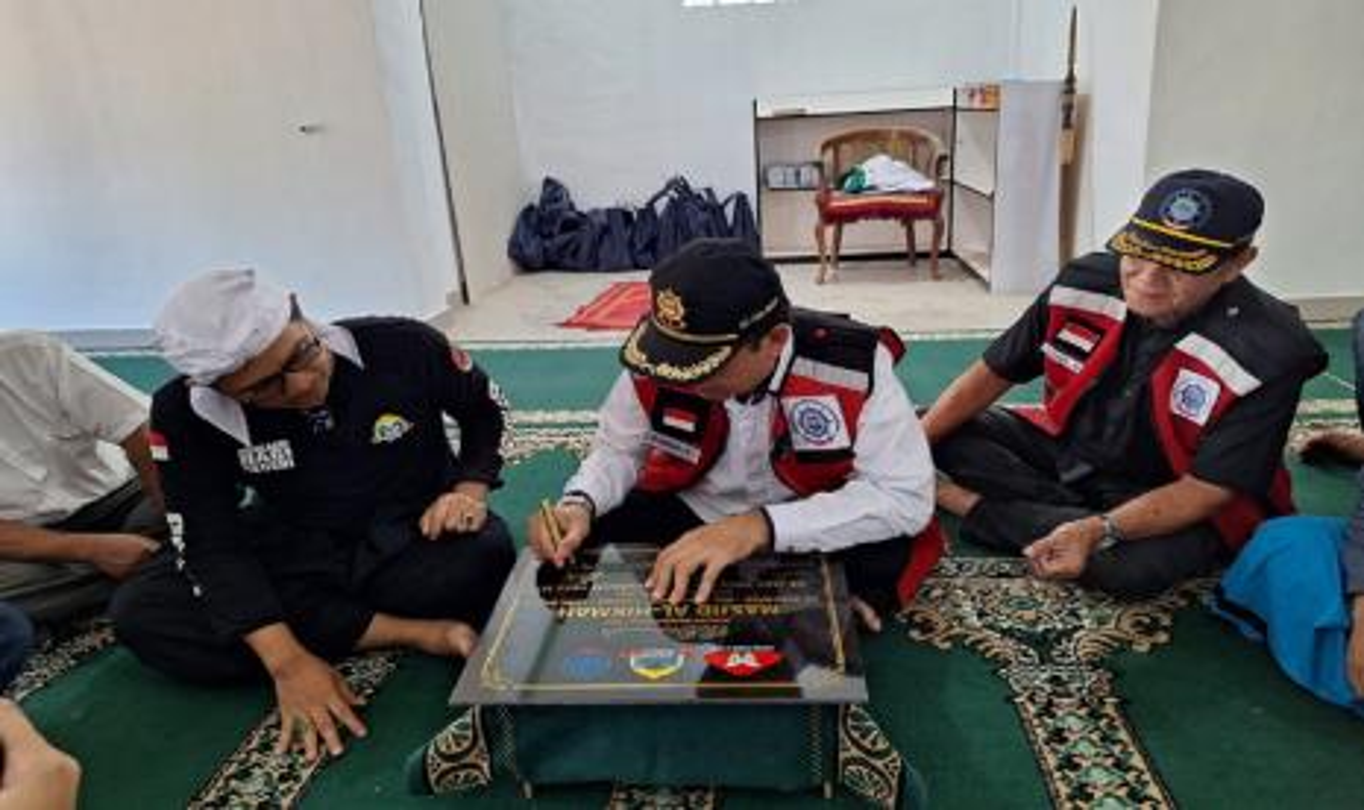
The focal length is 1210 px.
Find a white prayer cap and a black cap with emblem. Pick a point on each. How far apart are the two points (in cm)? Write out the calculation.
White prayer cap: at (221, 324), depth ≈ 181.9 cm
Black cap with emblem: at (705, 309), depth ≈ 175.6 cm
Gap in the image plane ≈ 72.9 cm
Depth gap = 181.9 - 175.6 = 6.3 cm
Distance = √(gap in the image plane² + depth gap²) = √(72.9² + 6.3²) = 73.2 cm
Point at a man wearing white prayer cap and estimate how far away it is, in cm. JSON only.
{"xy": [312, 500], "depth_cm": 216.4}
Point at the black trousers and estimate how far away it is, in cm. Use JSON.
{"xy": [312, 603], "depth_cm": 213.5}
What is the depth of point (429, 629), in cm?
214.7
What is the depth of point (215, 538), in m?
2.023
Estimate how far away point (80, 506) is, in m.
2.401
